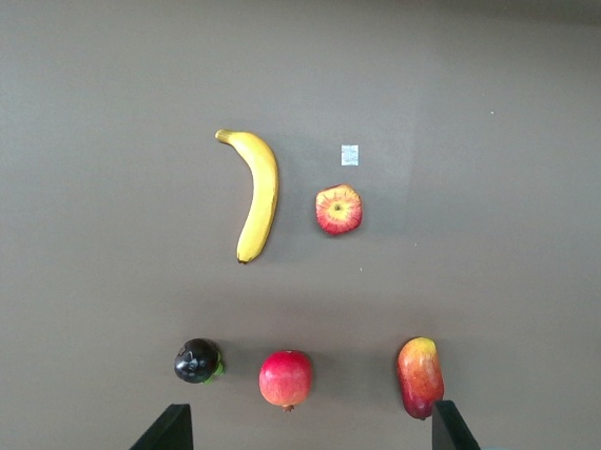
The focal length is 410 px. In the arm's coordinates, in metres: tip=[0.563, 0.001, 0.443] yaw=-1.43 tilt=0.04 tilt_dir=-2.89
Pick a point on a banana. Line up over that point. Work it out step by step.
Banana: at (256, 195)
Spot straight below the gripper: (332, 261)
Gap right in the image ≈ -0.102 m
Gap up in the image ≈ 0.098 m
Image right, in the arm's axes = (cos(yaw), sin(yaw)) = (cos(-1.43), sin(-1.43)) = (0.140, -0.990)
Image up, in the arm's axes = (-sin(yaw), cos(yaw)) = (0.990, 0.140)
Move = gap right × image right + gap up × image up = -0.102 × (0.140, -0.990) + 0.098 × (0.990, 0.140) = (0.083, 0.115) m
Target = tip + move = (0.563, 0.001) + (0.083, 0.115) = (0.646, 0.116) m
Length of the move = √(0.083² + 0.115²) = 0.142 m
Lined up before moving (within 0.02 m)? 0.142 ≥ 0.02, so no
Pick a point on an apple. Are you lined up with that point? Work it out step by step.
Apple: at (340, 208)
Spot straight below the gripper: (332, 261)
Gap right in the image ≈ 0.012 m
Gap up in the image ≈ 0.079 m
Image right, in the arm's axes = (cos(yaw), sin(yaw)) = (cos(-1.43), sin(-1.43)) = (0.140, -0.990)
Image up, in the arm's axes = (-sin(yaw), cos(yaw)) = (0.990, 0.140)
Move = gap right × image right + gap up × image up = 0.012 × (0.140, -0.990) + 0.079 × (0.990, 0.140) = (0.080, -0.001) m
Target = tip + move = (0.563, 0.001) + (0.080, -0.001) = (0.643, 0.000) m
Length of the move = √(0.080² + (-0.001)²) = 0.080 m
Lined up (within 0.02 m)? 0.080 ≥ 0.02, so no
